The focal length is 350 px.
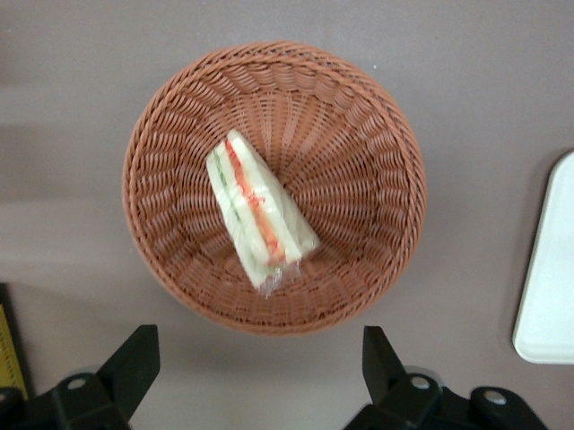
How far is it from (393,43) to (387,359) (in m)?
0.315

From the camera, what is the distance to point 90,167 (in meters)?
0.389

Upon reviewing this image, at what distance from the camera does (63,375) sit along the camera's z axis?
19.18 inches

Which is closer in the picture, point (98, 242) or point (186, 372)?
point (98, 242)

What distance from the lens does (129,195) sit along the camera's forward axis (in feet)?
1.118

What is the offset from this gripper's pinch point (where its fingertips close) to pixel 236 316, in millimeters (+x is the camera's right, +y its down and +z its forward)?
(-47, 55, 222)

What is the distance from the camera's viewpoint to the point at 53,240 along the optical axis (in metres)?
0.421

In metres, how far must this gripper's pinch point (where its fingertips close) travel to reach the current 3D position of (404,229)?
0.216

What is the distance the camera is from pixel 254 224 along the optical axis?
289 millimetres

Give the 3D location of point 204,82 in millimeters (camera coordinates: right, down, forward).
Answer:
(-77, -123, 311)

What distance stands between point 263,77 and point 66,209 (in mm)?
279

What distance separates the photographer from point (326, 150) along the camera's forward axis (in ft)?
1.163

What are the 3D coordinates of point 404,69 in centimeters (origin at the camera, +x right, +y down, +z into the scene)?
(11.3, -14.8, 34.2)

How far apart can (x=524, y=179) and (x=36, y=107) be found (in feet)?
1.732

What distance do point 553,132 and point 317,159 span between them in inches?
9.58

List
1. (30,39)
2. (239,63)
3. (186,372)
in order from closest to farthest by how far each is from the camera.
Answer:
(239,63), (30,39), (186,372)

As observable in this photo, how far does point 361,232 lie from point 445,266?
11.3 centimetres

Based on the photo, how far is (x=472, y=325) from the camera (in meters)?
0.429

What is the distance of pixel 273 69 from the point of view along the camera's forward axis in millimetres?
307

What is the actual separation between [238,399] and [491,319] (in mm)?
352

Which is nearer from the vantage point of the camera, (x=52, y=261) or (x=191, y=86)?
(x=191, y=86)

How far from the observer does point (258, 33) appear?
0.338m

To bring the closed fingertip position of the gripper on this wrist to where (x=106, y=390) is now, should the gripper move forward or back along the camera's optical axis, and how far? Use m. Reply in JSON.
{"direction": "back", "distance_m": 0.055}

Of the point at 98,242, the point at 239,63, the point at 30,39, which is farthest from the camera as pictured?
the point at 98,242

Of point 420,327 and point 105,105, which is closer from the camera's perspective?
point 105,105

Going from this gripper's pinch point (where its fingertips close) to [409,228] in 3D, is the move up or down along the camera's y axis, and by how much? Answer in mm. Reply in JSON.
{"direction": "up", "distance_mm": 44}

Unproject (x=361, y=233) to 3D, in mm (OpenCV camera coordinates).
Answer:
(80, 15, 384)
